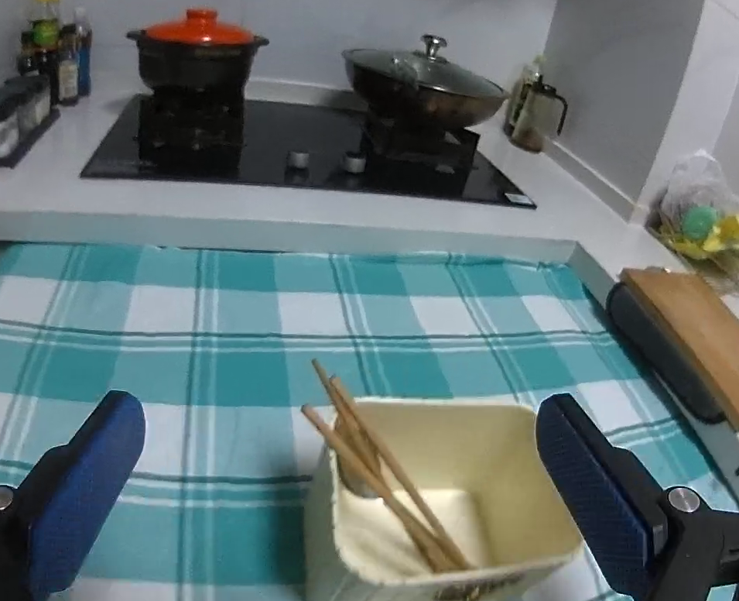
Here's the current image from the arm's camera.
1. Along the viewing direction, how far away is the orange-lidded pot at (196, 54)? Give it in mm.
630mm.
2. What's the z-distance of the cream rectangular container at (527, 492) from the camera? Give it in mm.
329mm.
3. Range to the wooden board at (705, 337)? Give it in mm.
545mm.
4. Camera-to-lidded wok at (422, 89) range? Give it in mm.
705mm.
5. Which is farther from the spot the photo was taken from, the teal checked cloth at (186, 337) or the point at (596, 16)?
The point at (596, 16).
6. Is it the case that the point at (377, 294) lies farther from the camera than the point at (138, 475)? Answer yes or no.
Yes.
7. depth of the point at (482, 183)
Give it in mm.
826mm.
